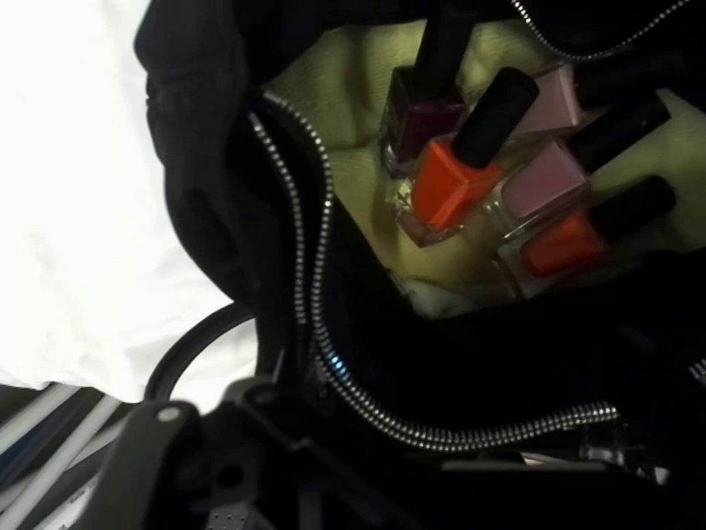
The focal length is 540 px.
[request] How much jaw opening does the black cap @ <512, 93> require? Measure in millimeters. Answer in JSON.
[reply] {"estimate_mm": 17}
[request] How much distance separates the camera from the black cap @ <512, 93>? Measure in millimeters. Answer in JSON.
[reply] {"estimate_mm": 202}
